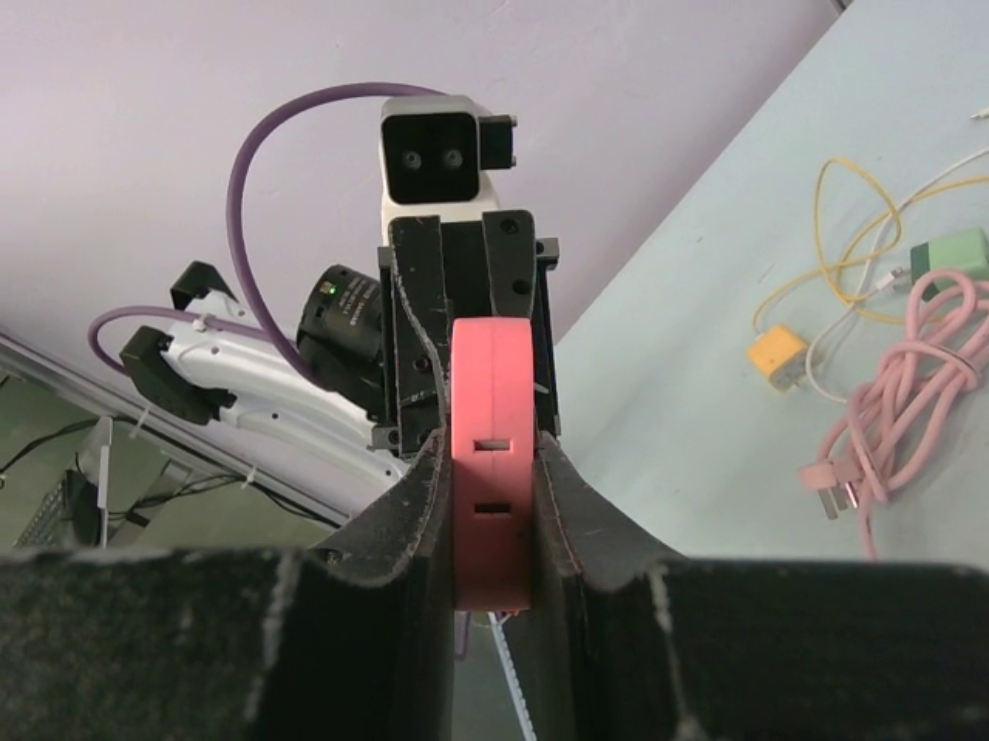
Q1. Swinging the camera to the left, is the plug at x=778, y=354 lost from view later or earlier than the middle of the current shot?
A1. earlier

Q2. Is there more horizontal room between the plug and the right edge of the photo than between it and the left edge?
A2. no

